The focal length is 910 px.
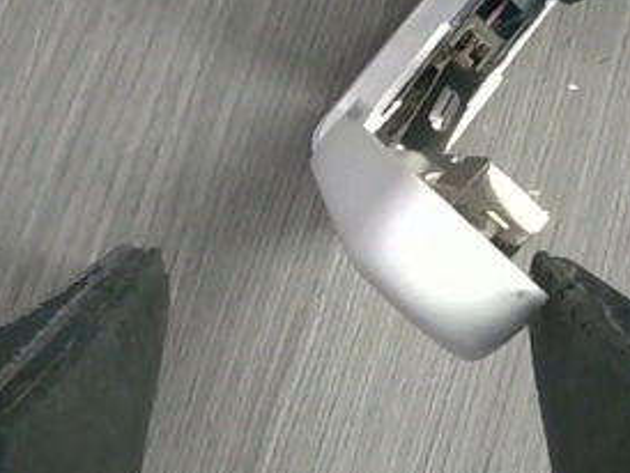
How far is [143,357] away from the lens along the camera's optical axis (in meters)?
0.139

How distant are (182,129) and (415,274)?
107 millimetres

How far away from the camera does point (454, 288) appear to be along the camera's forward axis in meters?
0.133

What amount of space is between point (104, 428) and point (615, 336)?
0.064 m

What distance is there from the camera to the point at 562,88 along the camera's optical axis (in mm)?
260

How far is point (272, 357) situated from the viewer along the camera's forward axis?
231 millimetres

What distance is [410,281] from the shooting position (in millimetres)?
134

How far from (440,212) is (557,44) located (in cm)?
14.6

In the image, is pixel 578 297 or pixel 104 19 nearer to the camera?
pixel 578 297

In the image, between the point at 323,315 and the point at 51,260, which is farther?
the point at 323,315

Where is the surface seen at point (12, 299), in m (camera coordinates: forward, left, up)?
(0.212, 0.069, -0.014)

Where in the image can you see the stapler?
(412, 239)

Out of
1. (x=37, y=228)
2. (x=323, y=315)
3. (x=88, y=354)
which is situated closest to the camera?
(x=88, y=354)

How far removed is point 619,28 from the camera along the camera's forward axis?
0.875 ft

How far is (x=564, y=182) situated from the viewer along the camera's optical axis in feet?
0.851

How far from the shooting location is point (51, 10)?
0.215 meters

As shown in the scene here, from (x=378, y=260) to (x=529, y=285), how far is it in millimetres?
23

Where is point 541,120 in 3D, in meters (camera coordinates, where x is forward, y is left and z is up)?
(0.257, -0.066, 0.034)
